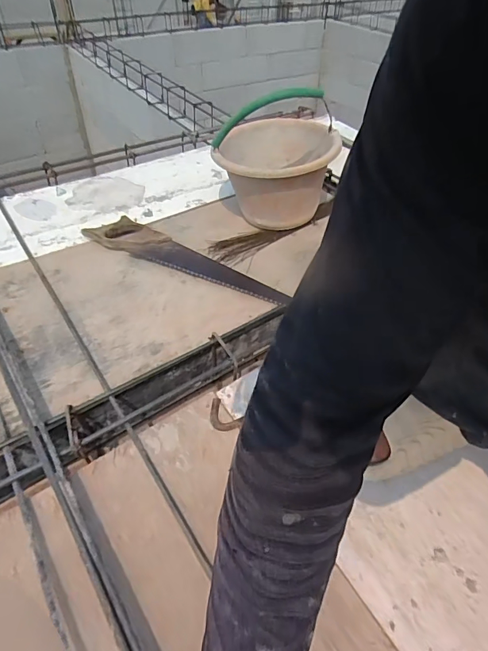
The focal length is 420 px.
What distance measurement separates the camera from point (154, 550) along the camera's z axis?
1.559 ft

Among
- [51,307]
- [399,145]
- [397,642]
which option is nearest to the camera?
[399,145]

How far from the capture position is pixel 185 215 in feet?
3.000

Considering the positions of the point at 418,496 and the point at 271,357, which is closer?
the point at 271,357

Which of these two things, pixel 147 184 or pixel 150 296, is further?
pixel 147 184

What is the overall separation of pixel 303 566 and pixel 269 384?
11.3cm

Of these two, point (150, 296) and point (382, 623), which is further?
point (150, 296)

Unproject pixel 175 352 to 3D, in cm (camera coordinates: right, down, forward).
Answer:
(-10.1, 3.4, 65.5)

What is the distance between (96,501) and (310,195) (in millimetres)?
609

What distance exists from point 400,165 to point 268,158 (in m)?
0.791

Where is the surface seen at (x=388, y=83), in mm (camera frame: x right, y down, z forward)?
(63, -106, 167)

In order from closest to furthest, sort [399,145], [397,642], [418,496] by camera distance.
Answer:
[399,145] < [397,642] < [418,496]

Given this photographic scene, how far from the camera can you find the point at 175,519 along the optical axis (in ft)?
1.617

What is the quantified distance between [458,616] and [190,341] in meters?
0.458

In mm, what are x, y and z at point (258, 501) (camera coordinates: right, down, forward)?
(10, 101, 265)

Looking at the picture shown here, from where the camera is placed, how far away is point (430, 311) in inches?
7.99

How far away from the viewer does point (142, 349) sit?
25.94 inches

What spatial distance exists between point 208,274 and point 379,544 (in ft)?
1.553

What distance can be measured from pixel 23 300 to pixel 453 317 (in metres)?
0.713

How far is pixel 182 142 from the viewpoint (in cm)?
116.1

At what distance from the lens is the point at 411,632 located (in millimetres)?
436

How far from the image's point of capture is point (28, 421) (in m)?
0.554

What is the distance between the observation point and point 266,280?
2.510 ft
